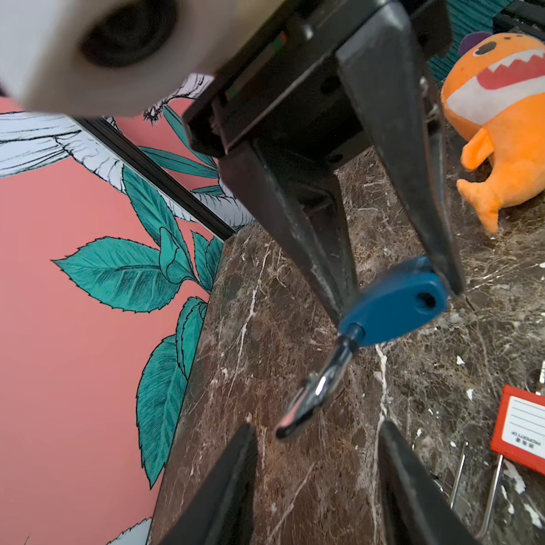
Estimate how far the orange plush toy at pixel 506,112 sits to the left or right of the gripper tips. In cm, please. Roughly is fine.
20cm to the right.
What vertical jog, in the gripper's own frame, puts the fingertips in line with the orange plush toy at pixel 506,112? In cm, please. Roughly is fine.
8cm up.
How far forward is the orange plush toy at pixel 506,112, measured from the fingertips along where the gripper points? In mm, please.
About 283mm.
